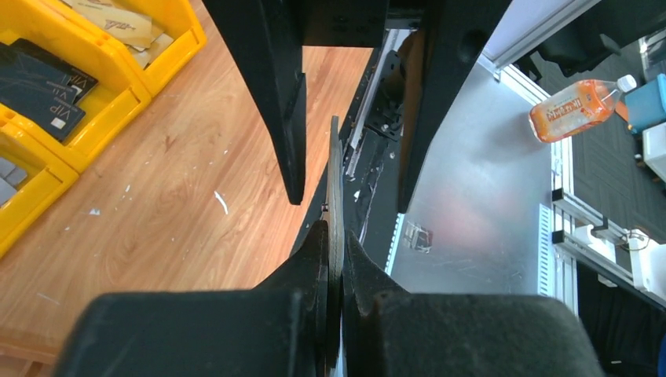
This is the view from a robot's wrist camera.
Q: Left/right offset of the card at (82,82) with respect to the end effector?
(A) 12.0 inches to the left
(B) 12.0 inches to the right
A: (A) 12.0 inches to the left
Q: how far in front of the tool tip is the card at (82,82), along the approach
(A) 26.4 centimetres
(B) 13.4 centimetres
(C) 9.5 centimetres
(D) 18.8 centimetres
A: (A) 26.4 centimetres
